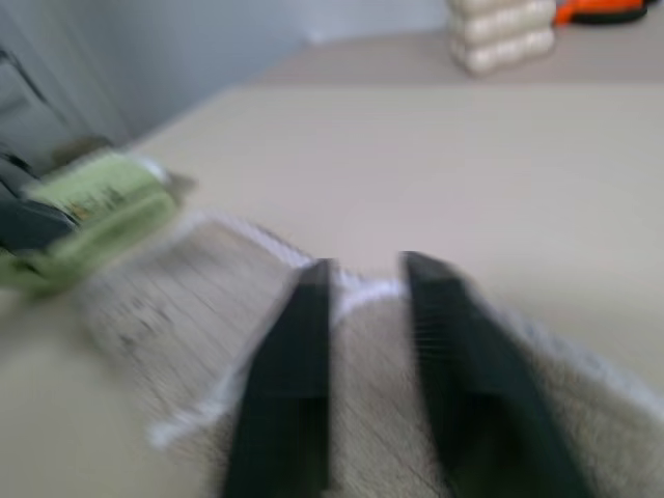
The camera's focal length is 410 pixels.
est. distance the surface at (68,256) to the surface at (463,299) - 0.344 m
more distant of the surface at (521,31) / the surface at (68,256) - the surface at (521,31)
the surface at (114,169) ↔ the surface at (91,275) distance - 0.112 m
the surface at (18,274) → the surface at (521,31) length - 0.491 m
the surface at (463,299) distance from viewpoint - 0.077 m
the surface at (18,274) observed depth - 0.307 m
